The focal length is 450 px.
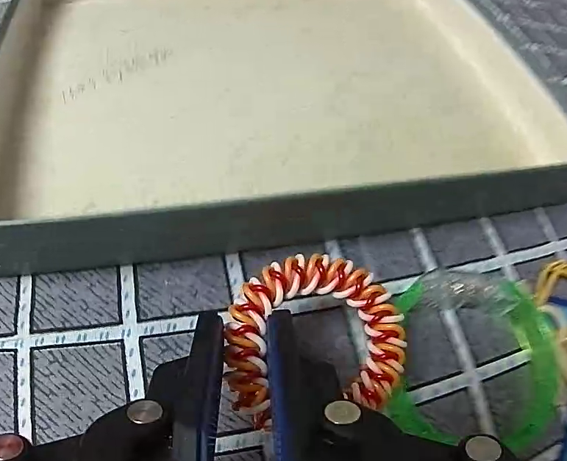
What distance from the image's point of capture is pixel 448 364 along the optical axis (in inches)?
6.14

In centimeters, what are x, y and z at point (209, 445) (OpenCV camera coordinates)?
(-1.3, 4.0, 7.7)

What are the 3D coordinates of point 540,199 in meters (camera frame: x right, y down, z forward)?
(0.128, -0.014, 0.200)

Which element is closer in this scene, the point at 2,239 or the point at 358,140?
the point at 2,239

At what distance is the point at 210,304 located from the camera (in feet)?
0.511

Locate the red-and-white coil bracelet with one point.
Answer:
(359, 293)

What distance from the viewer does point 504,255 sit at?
0.188m

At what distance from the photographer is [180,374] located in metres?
0.095

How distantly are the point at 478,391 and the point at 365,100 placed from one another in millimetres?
151

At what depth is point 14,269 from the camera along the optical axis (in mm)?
141

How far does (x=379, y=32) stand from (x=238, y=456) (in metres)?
0.258

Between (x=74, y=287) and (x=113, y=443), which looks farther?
(x=74, y=287)

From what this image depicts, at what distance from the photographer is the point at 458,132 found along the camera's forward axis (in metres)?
0.226

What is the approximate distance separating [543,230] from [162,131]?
0.190 meters

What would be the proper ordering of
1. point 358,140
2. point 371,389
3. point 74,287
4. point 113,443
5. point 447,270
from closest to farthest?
point 113,443 < point 371,389 < point 74,287 < point 447,270 < point 358,140

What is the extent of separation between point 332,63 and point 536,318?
16.9 cm

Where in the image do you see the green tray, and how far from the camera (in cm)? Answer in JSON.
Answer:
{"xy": [241, 223], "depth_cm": 14.9}

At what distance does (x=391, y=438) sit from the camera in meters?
0.075

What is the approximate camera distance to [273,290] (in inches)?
5.09
